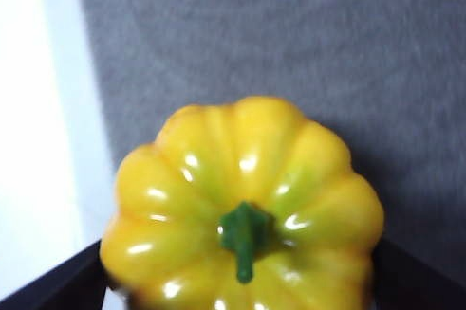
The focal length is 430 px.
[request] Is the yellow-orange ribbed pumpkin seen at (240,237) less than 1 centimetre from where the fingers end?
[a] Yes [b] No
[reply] [b] No
